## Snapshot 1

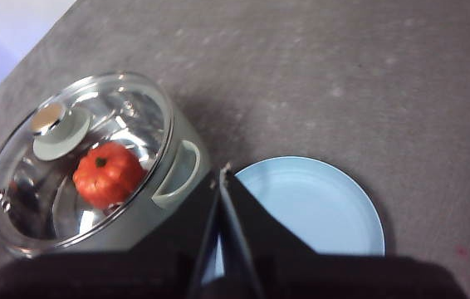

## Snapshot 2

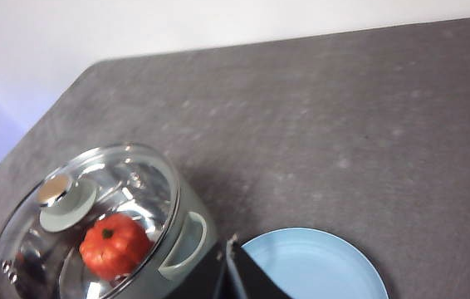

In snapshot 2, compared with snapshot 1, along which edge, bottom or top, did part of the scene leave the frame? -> bottom
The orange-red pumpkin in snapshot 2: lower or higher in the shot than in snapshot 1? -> lower
